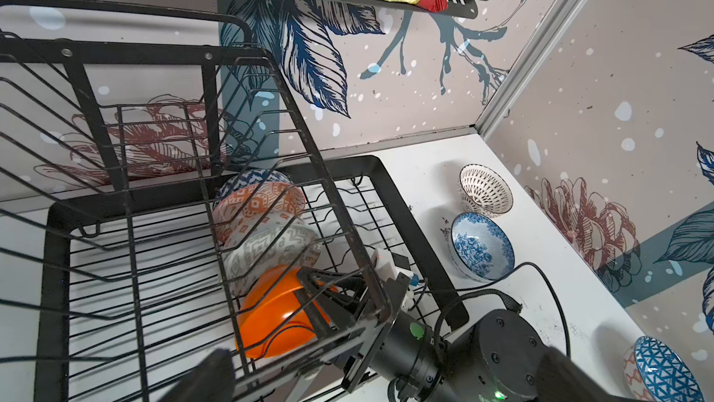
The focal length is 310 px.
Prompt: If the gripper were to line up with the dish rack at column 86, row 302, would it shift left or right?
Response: Left.

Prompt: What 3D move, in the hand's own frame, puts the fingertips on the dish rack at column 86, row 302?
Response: Left: 30.9 centimeters, down: 16.5 centimeters and forward: 18.4 centimeters.

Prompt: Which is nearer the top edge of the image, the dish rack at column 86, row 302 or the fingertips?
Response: The dish rack at column 86, row 302.

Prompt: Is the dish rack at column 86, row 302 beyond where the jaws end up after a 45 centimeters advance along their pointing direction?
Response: No.

